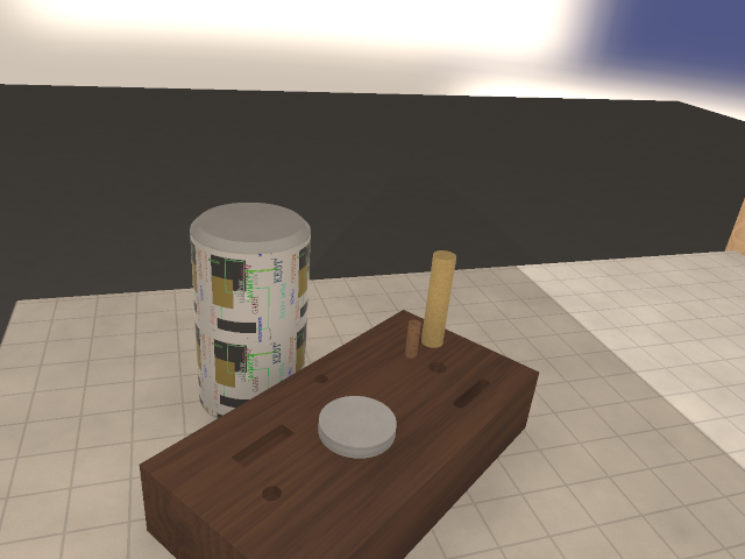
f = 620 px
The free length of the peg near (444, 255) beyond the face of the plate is 61 millimeters.
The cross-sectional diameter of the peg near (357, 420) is 39 millimeters.
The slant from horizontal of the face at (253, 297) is 90°.
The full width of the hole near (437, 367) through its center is 11 millimeters.
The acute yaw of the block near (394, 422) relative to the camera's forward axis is 36°.
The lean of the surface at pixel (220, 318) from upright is 0°.
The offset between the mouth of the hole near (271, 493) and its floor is 5 millimeters.
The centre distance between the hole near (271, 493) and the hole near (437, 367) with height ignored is 135 millimeters.
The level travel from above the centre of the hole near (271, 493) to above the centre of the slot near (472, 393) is 131 millimeters.
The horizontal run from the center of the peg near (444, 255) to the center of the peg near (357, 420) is 100 millimeters.
